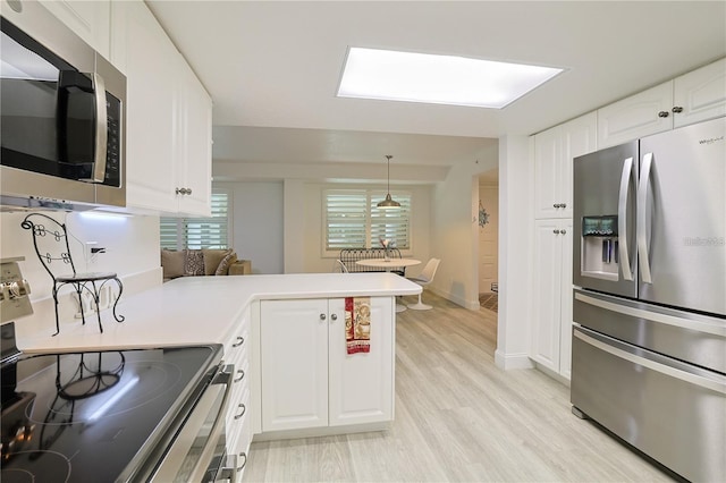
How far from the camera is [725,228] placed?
1462 millimetres

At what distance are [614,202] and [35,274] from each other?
2710 millimetres

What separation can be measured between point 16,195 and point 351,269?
6359 mm

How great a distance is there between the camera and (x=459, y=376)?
2.92 m

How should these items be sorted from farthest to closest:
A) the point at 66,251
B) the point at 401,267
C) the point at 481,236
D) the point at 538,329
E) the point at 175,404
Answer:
the point at 481,236, the point at 401,267, the point at 538,329, the point at 66,251, the point at 175,404

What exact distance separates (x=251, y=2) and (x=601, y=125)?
2.29 metres

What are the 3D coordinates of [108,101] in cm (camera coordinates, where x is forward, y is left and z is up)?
(90, 68, 38)

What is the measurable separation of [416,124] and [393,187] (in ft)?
14.8

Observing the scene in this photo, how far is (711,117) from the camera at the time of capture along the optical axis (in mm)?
1688

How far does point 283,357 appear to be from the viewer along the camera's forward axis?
1.93m

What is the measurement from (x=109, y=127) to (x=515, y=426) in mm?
2576

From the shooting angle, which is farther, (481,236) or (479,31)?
(481,236)

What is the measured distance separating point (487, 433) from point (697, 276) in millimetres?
1406

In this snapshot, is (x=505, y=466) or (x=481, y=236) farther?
(x=481, y=236)

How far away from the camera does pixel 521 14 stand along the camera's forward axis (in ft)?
4.32

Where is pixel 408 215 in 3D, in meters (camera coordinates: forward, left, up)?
(7.32, -1.01, 0.56)

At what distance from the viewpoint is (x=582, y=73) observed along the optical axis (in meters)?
1.80

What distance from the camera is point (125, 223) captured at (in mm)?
1743

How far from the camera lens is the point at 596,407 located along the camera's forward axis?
2082 millimetres

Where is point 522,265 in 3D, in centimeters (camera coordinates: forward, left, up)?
(304, -145, -22)

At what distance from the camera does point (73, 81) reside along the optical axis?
2.57 ft

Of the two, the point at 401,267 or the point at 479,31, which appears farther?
the point at 401,267

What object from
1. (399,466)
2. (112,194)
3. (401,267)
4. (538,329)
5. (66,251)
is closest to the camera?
(112,194)
